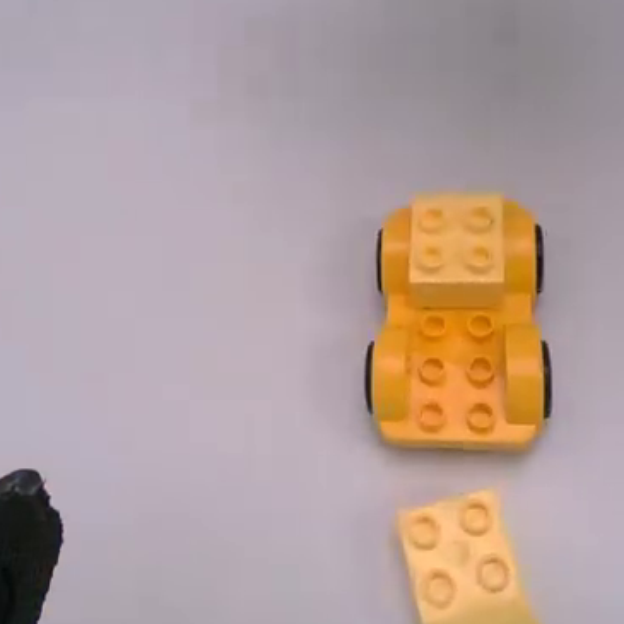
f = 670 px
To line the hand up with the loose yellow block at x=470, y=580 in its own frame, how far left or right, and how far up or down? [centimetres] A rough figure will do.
right by 3cm / down by 9cm
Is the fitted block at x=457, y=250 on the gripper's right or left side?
right
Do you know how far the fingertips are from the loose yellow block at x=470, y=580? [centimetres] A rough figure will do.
about 12cm
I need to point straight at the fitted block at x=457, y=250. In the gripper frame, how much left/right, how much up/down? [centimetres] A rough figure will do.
right by 3cm / down by 2cm
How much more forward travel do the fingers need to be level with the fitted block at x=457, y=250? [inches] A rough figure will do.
about 5in
